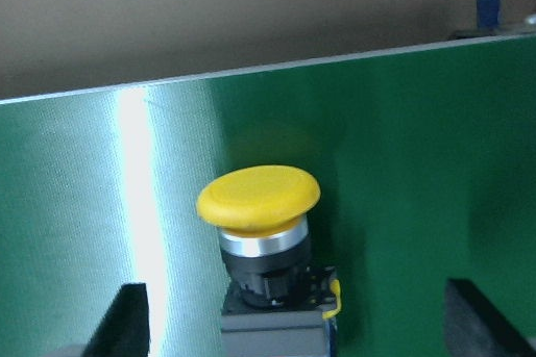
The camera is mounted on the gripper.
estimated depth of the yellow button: 6.0 inches
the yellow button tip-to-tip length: 1.6 inches
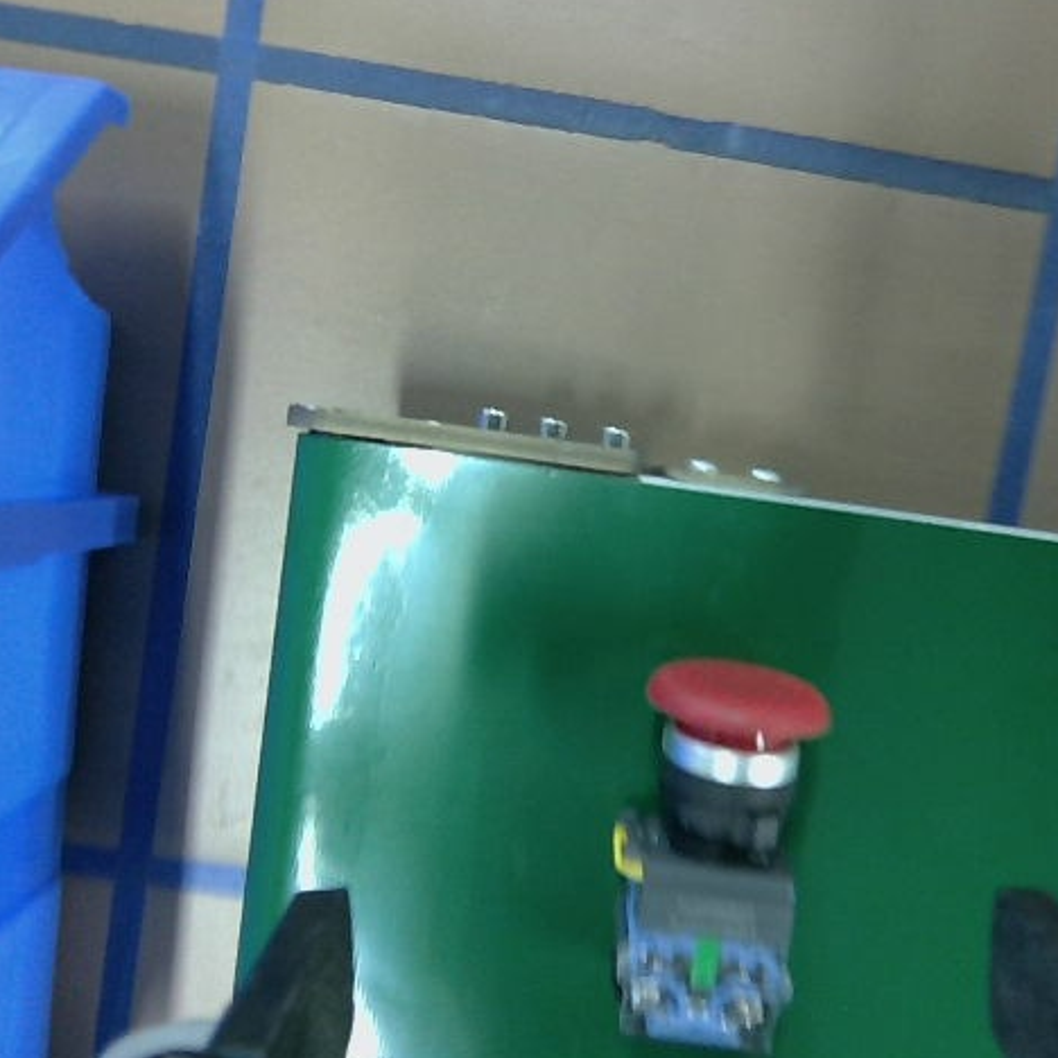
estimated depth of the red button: 9.1 inches
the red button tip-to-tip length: 1.6 inches
